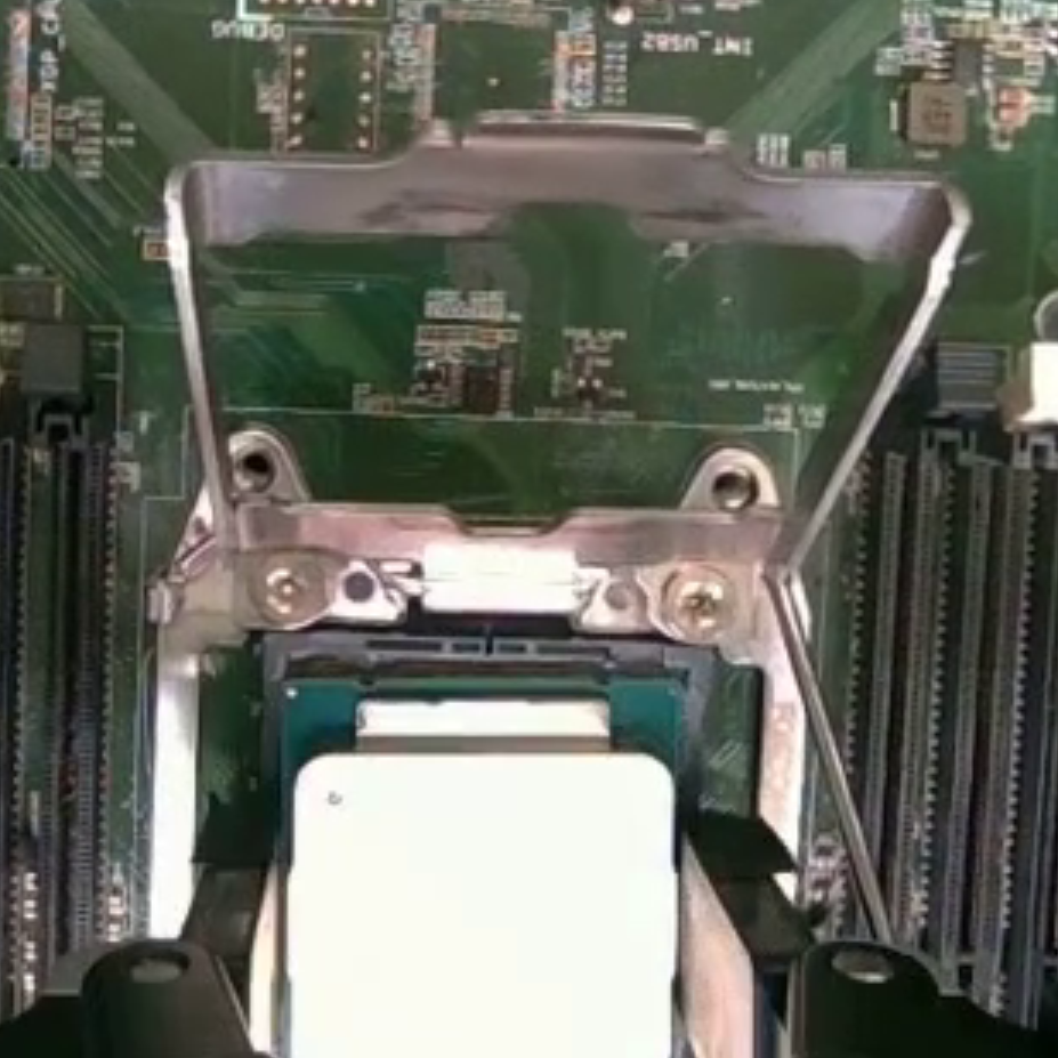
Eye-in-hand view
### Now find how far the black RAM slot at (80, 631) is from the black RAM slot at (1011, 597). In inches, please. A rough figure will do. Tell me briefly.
Straight-line distance, the black RAM slot at (1011, 597) to the black RAM slot at (80, 631): 4 in.

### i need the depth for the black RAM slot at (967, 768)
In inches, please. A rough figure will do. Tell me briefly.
The z-distance from the camera to the black RAM slot at (967, 768) is 6 in.

